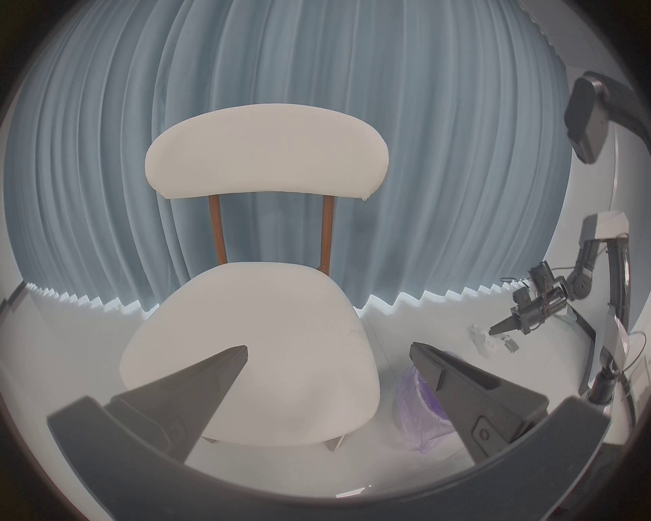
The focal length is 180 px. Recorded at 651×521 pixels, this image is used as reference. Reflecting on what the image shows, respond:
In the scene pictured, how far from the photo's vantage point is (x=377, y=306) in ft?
3.179

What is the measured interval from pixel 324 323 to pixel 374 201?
51.2 cm

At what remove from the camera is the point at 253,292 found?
335 millimetres

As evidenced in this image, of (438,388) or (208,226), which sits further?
(208,226)

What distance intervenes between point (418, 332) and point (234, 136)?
104.8 cm

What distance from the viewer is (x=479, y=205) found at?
0.714 meters

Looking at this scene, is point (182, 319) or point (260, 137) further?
point (260, 137)

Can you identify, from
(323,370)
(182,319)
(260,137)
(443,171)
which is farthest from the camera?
(443,171)

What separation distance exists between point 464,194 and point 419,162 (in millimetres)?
286

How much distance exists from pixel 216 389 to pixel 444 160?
0.917m

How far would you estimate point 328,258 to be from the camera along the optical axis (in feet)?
1.651

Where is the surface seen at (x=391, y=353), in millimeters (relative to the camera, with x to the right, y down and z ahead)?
(296, 411, 702)

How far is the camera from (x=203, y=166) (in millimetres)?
286

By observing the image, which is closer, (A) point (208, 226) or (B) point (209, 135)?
(B) point (209, 135)

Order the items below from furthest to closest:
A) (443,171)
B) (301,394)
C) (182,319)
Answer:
(443,171), (182,319), (301,394)

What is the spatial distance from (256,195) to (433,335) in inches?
41.02

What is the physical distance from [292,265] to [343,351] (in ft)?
0.858

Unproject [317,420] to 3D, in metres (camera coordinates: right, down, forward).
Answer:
(-0.009, 0.177, 0.153)

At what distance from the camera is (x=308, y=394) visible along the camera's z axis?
0.177 metres

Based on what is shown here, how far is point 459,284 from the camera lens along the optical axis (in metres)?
1.027

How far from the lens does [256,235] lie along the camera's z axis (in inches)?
26.31

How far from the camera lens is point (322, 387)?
187 mm

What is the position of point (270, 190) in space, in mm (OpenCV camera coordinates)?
(-131, -168, 392)
